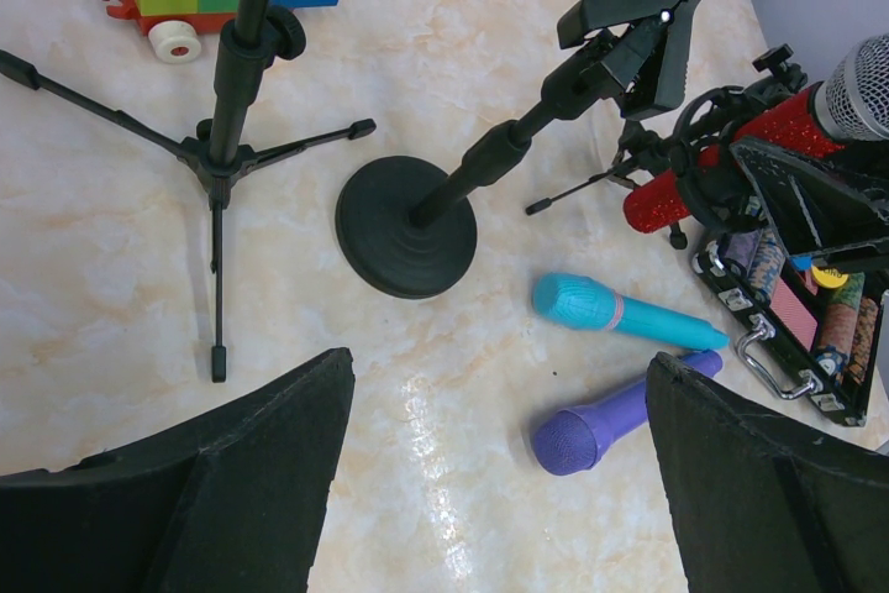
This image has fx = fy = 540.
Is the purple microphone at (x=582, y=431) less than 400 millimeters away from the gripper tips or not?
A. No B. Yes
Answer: B.
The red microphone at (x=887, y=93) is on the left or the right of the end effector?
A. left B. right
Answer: B.
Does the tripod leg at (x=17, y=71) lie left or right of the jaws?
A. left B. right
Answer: A.
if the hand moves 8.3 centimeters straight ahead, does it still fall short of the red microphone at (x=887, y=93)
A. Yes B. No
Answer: A.
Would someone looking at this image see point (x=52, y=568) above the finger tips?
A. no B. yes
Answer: A.
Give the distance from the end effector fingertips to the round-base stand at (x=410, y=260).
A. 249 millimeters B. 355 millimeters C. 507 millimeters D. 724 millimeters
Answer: A.
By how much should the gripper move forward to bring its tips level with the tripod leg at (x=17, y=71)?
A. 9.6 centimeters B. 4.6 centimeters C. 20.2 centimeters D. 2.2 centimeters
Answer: C.
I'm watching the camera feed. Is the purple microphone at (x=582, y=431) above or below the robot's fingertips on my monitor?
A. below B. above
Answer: A.
